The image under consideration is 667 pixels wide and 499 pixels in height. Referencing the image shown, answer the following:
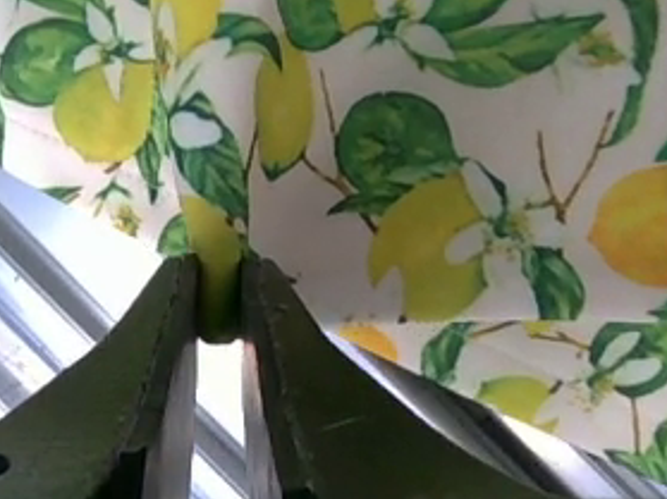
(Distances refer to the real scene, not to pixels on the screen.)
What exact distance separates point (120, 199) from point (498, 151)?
7.7cm

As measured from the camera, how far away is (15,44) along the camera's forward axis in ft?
0.60

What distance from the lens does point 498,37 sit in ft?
0.65

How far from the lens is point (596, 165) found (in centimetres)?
20.1

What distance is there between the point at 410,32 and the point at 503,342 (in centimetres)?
6.7

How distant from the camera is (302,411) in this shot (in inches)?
3.31

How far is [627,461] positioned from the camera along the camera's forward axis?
208 mm

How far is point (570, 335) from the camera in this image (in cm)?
20.5

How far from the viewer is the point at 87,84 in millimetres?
185

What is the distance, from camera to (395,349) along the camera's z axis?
20.6 cm

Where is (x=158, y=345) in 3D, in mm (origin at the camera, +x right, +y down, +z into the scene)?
(-20, 10, 105)

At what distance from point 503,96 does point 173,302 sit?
0.10m

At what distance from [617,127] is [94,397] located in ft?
0.47

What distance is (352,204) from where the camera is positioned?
0.640ft

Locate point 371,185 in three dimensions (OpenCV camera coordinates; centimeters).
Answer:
(0.7, -1.3, 19.6)

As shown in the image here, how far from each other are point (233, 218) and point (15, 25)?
0.07 meters

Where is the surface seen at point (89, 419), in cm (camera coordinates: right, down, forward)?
(-2.1, 1.5, 8.1)

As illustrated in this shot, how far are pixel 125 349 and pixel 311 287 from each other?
94 mm
